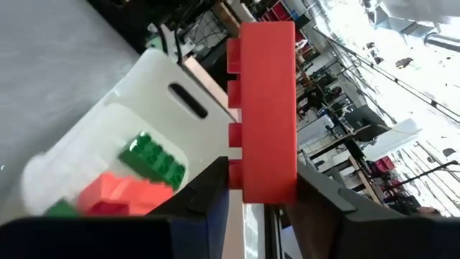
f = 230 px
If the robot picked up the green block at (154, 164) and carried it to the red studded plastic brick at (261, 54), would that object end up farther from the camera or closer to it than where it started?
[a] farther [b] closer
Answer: b
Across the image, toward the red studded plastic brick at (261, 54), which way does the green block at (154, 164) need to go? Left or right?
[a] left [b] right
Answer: b
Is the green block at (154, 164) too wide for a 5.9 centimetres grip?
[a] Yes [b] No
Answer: b
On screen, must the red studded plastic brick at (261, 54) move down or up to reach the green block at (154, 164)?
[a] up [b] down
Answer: b
